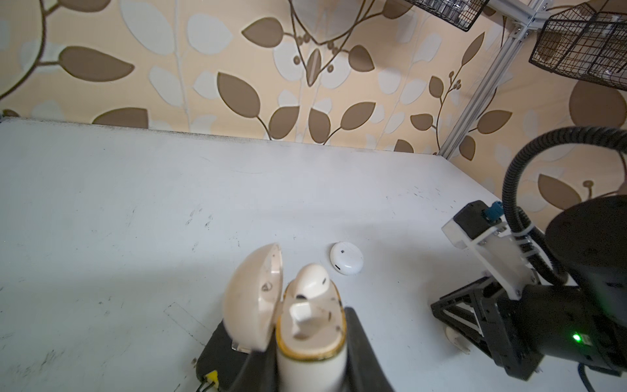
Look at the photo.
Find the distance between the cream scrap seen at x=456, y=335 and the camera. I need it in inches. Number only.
11
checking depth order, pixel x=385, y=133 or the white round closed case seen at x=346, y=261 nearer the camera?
white round closed case seen at x=346, y=261
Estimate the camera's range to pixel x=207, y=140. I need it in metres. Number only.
0.49
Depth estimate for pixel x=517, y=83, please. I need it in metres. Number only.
0.67
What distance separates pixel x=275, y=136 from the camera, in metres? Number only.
0.60
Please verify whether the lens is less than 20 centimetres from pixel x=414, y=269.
No
